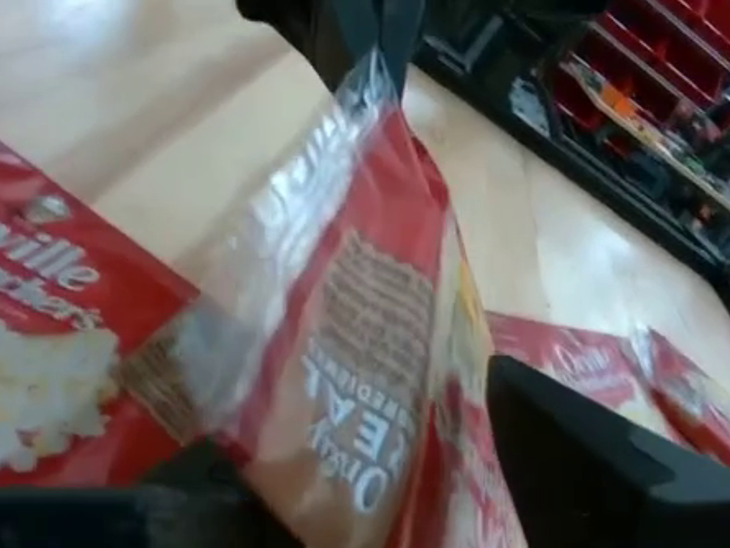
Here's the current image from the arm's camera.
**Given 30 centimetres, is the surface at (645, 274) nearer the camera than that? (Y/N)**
N.

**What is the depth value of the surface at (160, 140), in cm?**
Approximately 24.1 centimetres.

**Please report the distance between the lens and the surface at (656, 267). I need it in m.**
Approximately 0.555 metres.

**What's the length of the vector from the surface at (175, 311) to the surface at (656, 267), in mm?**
Approximately 533 millimetres.

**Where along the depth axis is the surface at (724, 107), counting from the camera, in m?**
Approximately 3.606 metres.

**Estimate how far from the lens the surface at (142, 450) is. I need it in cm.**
Approximately 13.2 centimetres.

